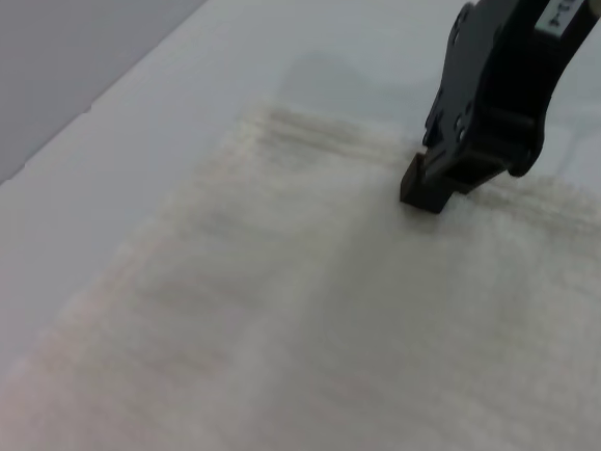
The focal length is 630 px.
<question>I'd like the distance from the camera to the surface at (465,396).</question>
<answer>23.2 centimetres</answer>
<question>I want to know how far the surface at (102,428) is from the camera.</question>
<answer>24.5 centimetres</answer>
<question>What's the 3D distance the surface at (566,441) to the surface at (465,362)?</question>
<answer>4.2 centimetres</answer>
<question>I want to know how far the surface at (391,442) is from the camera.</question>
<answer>22.5 centimetres</answer>
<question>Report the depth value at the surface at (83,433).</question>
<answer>24.4 centimetres</answer>
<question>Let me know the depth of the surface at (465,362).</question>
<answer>24.2 centimetres</answer>
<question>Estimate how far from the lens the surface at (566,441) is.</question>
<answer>21.7 centimetres</answer>
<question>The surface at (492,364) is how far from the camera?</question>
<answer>23.9 centimetres</answer>
